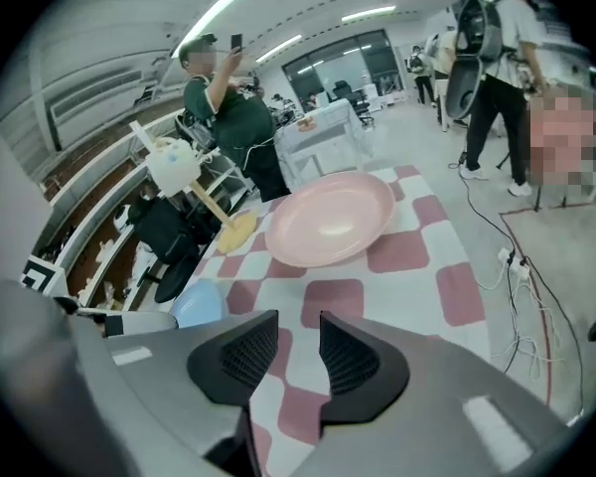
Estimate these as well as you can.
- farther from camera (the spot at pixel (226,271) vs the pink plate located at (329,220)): The spot at pixel (226,271)
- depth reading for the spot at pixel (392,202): 206 millimetres
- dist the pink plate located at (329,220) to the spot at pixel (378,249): 120 millimetres
